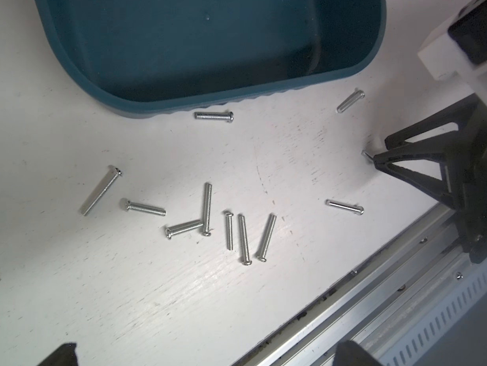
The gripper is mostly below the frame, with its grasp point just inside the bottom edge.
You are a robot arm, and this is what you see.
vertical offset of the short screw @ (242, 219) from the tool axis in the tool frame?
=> down 0.035 metres
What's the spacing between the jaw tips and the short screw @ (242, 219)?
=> 0.158 metres
